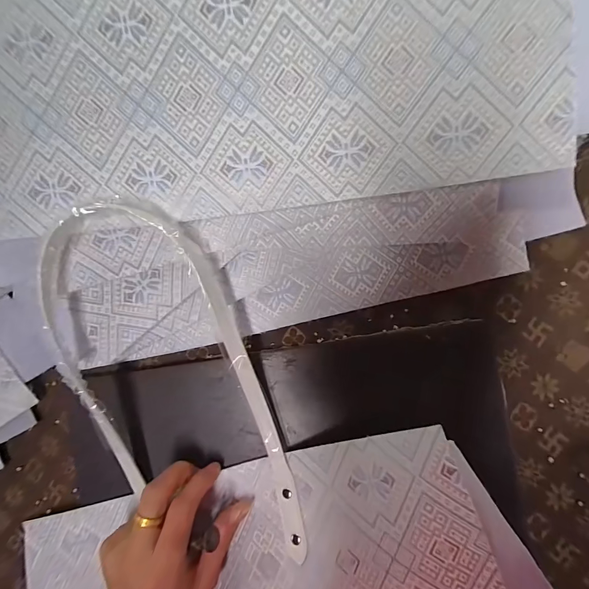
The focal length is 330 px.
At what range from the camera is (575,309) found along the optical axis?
0.901 ft

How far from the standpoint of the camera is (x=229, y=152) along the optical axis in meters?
0.240

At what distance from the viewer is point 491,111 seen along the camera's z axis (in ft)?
0.698

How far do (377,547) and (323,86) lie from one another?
0.335 metres

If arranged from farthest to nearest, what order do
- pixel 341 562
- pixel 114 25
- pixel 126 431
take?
pixel 126 431, pixel 341 562, pixel 114 25

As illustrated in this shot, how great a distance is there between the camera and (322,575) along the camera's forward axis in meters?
0.257

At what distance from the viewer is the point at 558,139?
21.1 cm

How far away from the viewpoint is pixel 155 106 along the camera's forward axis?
0.236 m

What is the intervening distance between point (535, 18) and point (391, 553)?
0.370 m

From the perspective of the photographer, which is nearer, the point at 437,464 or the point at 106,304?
the point at 437,464

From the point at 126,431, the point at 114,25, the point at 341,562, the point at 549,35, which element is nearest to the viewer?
the point at 549,35

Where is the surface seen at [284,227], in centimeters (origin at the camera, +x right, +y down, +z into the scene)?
(-0.8, -5.4, 26.3)

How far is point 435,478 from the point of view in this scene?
0.765ft

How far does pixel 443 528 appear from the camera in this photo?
23.0 cm

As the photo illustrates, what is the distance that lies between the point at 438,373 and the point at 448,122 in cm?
19.4

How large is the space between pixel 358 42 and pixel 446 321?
22.2 centimetres

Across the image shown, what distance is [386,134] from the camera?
0.738ft

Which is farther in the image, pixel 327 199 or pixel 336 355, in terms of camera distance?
pixel 336 355

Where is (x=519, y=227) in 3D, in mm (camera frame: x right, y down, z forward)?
(188, -56, 272)

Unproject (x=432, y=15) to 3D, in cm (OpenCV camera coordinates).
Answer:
(8.8, -17.7, 20.8)

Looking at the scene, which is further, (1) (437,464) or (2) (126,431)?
(2) (126,431)

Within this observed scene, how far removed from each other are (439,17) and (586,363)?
11.32 inches

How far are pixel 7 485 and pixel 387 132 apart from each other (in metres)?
0.478
